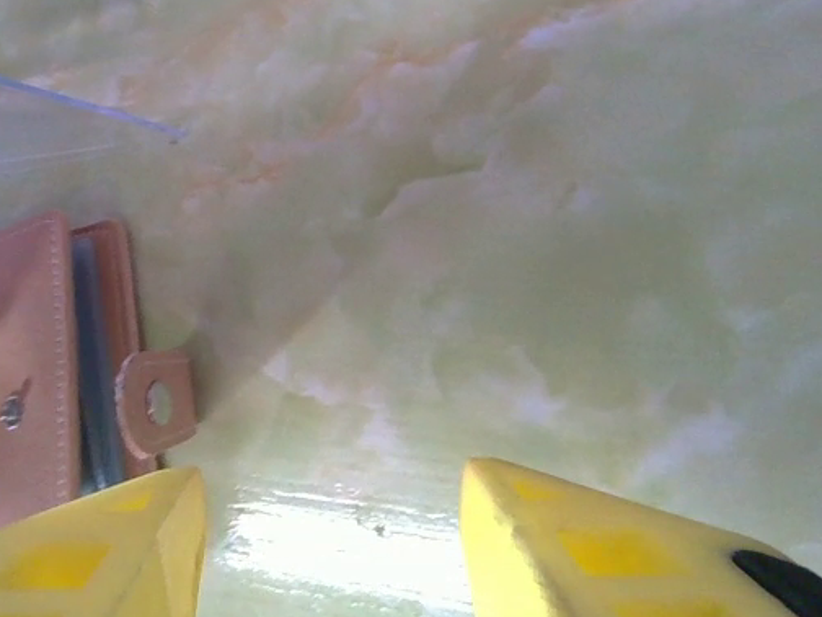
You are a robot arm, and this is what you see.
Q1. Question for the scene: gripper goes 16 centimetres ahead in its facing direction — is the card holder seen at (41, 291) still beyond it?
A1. no

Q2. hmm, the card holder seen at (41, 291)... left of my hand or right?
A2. left

